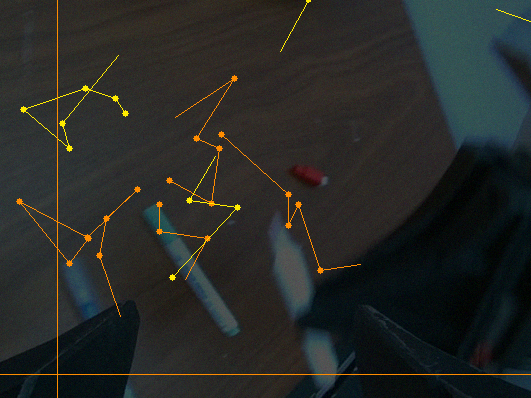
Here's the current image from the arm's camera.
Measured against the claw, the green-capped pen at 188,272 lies left.
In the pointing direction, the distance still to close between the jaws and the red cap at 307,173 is ten inches.
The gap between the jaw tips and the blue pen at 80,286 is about seven inches.
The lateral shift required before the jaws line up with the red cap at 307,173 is two inches right.
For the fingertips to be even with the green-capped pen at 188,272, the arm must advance five inches.
